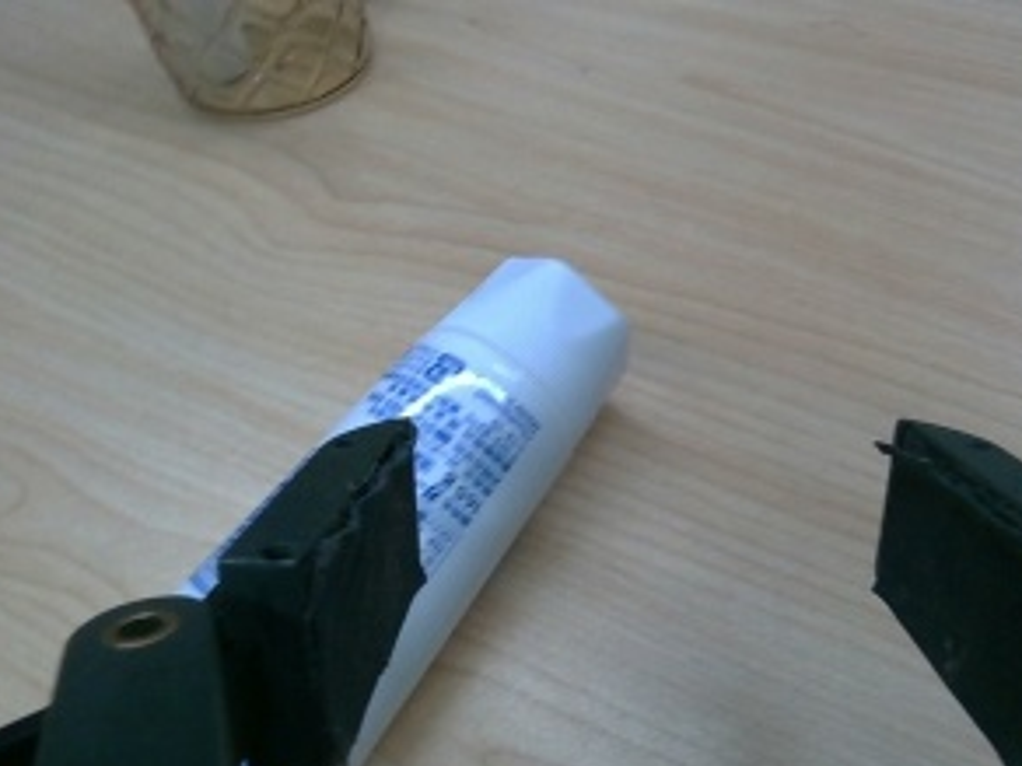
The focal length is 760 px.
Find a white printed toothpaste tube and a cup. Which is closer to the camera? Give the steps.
White printed toothpaste tube: at (498, 386), depth: about 14.0 cm
Cup: at (260, 57), depth: about 24.2 cm
Depths: 14.0 < 24.2
Closer: white printed toothpaste tube
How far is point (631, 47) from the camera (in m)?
0.278
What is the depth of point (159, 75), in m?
0.272
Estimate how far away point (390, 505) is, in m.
0.083
